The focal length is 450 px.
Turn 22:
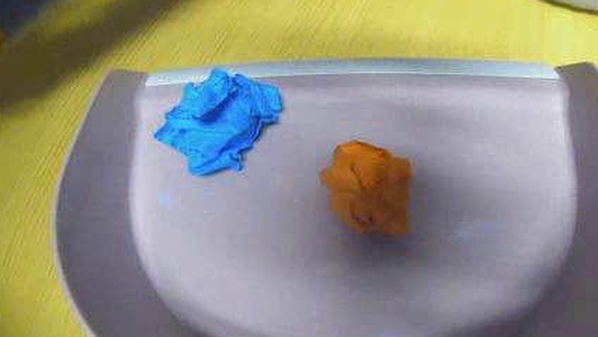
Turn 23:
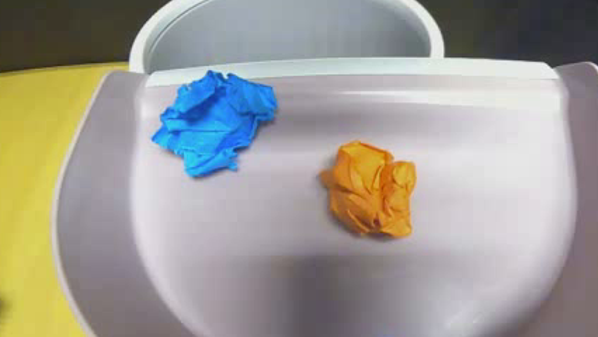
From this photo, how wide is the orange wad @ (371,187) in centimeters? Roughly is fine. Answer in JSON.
{"estimate_cm": 3}
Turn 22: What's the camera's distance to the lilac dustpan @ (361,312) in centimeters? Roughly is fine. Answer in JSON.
{"estimate_cm": 16}
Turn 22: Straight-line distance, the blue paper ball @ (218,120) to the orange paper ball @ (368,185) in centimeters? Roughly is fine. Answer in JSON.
{"estimate_cm": 7}
